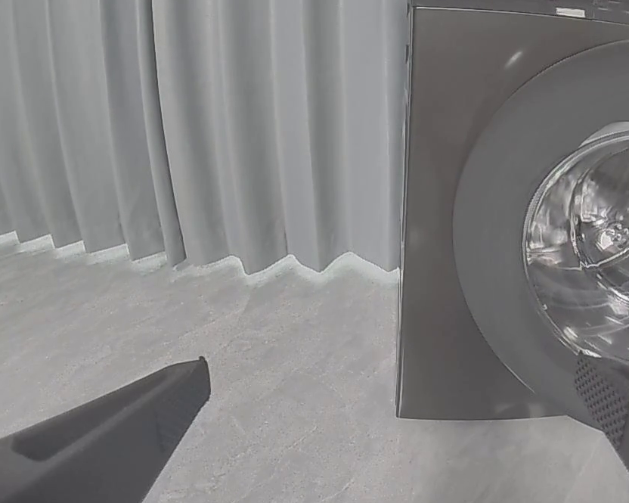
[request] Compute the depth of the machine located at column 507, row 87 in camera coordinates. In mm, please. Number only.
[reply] 396
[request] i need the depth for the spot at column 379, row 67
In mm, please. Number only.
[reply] 877
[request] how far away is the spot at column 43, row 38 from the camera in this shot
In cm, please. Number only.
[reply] 97.1
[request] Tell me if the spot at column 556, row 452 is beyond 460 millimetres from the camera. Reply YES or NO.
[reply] YES
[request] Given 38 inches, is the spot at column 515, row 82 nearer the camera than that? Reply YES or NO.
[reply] YES
